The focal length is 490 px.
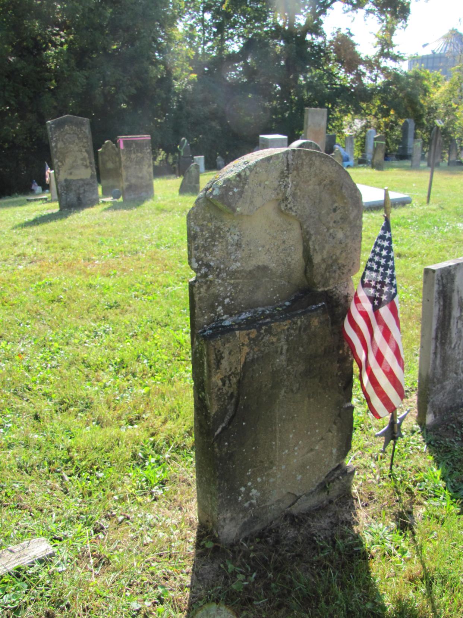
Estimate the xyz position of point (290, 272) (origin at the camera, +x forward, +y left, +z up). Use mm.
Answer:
(2609, -311, 192)

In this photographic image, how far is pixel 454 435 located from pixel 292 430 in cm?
161

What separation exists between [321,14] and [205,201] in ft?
99.5

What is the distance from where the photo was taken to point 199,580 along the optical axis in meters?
2.42

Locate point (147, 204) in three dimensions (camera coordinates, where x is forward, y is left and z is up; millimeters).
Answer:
(12242, 2086, 2595)

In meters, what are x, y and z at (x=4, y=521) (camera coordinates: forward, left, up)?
(2.71, 1.24, -1.16)

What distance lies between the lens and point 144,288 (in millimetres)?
6348

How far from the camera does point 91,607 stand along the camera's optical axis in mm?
2252

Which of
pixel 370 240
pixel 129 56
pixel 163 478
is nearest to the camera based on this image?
pixel 163 478

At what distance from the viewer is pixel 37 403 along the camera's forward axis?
3.83 m

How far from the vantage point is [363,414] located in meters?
3.81

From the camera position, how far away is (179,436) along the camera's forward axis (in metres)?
3.53

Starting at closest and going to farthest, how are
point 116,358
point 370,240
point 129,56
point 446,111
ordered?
point 116,358 → point 370,240 → point 129,56 → point 446,111

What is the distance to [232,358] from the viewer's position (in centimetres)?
234

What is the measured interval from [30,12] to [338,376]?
860 inches

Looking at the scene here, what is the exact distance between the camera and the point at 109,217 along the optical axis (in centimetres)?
1077

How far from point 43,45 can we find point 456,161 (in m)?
19.0

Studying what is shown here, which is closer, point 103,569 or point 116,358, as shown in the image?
point 103,569

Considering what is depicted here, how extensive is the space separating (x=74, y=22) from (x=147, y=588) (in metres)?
22.6

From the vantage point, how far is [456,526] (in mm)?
2684

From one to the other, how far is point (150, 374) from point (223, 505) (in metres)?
1.99

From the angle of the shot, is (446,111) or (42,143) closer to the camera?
(42,143)

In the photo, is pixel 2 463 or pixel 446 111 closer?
pixel 2 463
